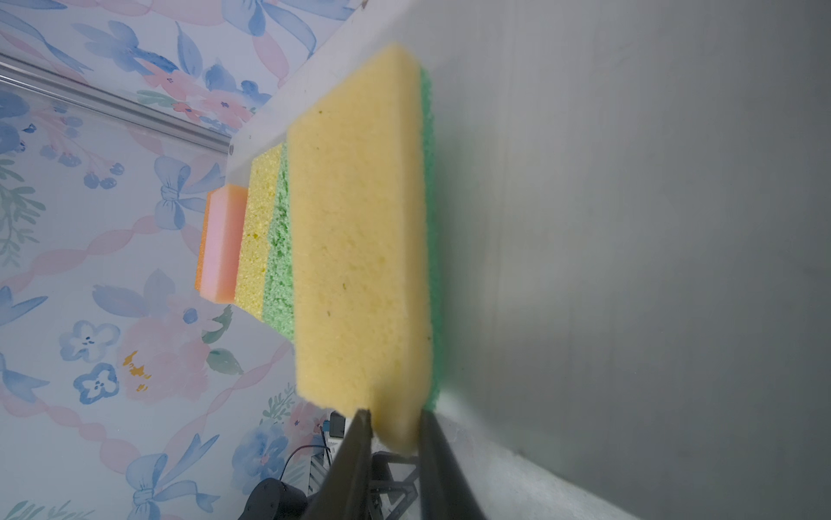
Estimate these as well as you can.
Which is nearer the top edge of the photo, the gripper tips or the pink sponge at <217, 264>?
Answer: the pink sponge at <217, 264>
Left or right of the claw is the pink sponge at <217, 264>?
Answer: left
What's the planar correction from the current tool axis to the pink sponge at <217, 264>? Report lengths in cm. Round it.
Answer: 15 centimeters left, then 3 centimeters down
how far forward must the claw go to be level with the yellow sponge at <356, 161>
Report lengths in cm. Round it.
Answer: roughly 5 centimeters
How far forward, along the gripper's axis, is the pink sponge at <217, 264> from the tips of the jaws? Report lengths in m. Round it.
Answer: roughly 0.17 meters
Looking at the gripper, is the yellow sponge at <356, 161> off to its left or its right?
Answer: left
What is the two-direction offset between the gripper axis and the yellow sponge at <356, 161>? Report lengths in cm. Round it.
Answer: 1 centimeter to the left, 7 centimeters up
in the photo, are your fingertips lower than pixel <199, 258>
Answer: yes
